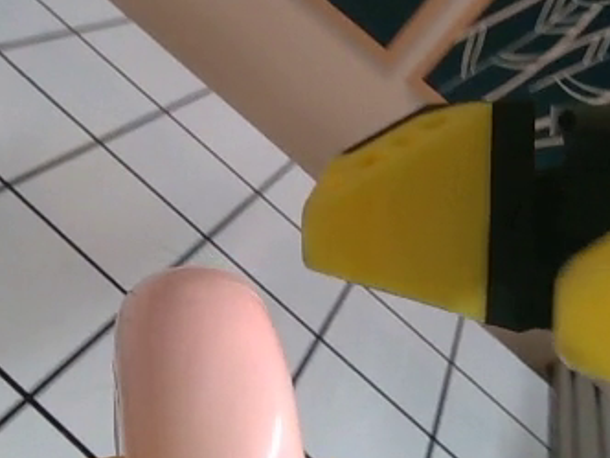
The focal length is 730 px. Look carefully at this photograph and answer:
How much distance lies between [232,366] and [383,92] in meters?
0.639

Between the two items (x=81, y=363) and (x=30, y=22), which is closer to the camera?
(x=81, y=363)

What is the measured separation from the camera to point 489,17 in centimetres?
65.1

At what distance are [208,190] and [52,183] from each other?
0.442 ft

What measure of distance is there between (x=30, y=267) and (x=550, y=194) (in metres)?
0.267

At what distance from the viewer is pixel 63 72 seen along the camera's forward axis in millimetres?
523

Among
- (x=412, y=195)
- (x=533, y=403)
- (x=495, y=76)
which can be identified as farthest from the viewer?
(x=495, y=76)

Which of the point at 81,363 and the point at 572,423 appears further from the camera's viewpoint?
the point at 572,423

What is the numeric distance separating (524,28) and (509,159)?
0.496m

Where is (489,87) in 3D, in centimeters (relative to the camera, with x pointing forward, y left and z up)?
(67.0, -16.1, 12.5)

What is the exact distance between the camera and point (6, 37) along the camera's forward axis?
50.6 centimetres

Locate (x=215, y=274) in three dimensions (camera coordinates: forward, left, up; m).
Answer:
(0.088, 0.011, -0.006)

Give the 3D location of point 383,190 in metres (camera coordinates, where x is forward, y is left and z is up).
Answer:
(0.177, -0.018, 0.009)

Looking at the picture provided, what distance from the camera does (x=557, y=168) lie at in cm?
20.3

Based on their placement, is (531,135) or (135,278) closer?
(531,135)

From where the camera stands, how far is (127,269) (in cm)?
41.5

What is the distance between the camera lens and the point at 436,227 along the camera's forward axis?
18.6 cm

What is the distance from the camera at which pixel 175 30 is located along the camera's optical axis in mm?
729

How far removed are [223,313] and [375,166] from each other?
102mm

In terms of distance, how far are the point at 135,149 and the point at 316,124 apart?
253 mm

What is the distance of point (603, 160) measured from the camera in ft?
0.650

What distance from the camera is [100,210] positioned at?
43.7 cm

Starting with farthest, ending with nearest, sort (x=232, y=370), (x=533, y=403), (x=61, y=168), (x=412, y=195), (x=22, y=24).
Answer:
(x=533, y=403) > (x=22, y=24) > (x=61, y=168) > (x=412, y=195) > (x=232, y=370)
